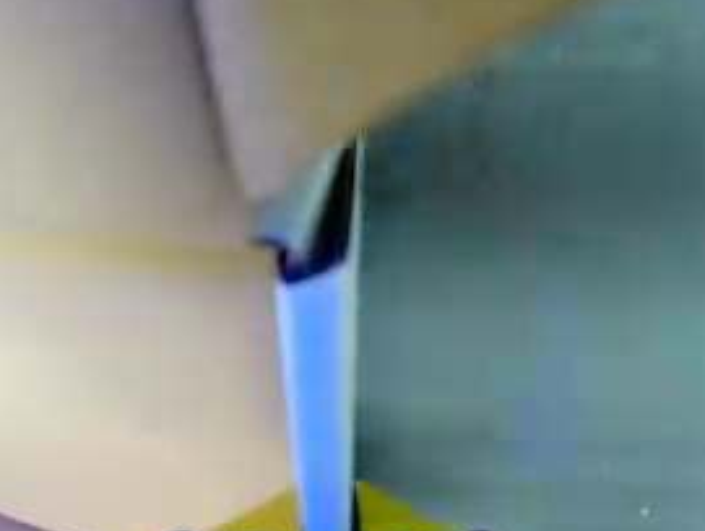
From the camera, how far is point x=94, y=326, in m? 0.104
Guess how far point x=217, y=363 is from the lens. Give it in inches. 4.1
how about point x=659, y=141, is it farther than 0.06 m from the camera yes
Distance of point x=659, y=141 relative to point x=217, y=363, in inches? 3.6
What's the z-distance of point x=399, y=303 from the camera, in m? 0.101
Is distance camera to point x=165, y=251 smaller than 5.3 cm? no
